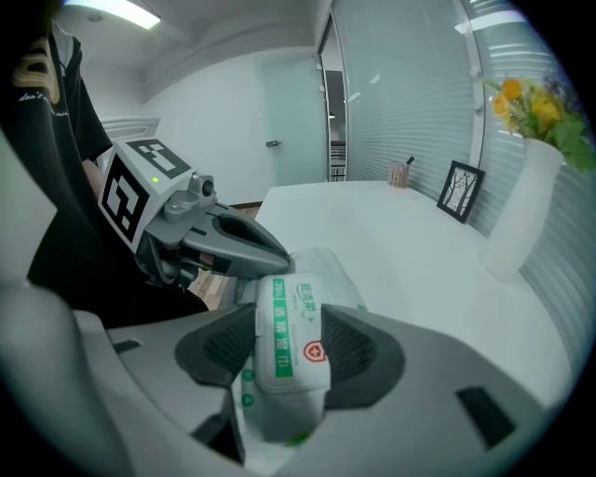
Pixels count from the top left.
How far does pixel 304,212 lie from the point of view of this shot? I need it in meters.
0.361m

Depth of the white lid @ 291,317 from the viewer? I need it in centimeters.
10.5cm

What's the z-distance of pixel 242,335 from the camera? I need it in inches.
3.1in

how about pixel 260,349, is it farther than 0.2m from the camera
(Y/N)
N

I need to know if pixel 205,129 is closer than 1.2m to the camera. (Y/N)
N

